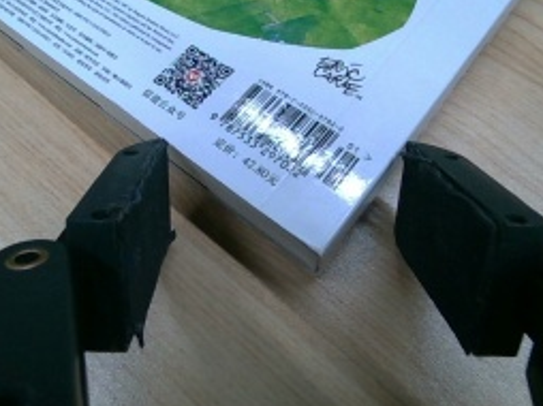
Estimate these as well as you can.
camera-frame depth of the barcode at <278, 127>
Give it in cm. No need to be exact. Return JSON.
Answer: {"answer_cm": 9}
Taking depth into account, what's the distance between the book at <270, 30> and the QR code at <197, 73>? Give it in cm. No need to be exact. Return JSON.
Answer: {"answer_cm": 2}
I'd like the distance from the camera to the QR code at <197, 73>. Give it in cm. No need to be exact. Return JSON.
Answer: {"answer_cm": 10}
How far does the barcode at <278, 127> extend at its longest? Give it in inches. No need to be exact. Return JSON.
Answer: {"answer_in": 1}
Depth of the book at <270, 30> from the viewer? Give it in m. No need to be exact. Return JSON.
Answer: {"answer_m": 0.10}
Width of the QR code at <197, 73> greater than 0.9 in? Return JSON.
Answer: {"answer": false}
